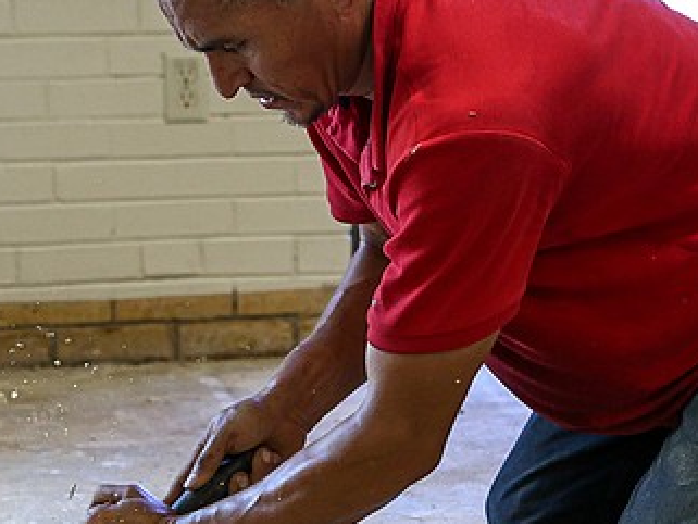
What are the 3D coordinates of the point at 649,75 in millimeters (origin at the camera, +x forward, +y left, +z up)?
(2367, -382, 238)

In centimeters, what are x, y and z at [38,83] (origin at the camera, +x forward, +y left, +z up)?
(456, 76, 44)

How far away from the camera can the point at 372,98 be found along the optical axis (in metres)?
2.29

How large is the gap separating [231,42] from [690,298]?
0.73 metres

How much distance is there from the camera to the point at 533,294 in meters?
2.44

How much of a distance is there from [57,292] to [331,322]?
2.06 meters

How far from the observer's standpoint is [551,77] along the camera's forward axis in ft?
7.25

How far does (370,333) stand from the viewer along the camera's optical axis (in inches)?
86.7

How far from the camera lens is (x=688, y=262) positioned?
8.03ft

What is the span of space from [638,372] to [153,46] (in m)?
2.35

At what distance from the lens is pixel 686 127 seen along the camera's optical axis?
7.87 feet

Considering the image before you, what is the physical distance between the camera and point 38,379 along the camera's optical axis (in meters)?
4.52

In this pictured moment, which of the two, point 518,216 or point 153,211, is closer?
point 518,216

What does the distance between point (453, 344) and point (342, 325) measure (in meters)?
0.54

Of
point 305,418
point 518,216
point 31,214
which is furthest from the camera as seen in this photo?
point 31,214

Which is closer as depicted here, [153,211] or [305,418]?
[305,418]

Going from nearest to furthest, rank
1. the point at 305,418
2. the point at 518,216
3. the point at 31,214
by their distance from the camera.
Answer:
the point at 518,216, the point at 305,418, the point at 31,214

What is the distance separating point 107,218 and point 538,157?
8.52ft

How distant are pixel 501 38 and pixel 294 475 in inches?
22.7

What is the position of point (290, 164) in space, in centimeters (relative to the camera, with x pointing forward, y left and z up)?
(468, 15, 25)

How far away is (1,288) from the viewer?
4.61m

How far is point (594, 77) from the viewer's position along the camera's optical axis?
228 cm
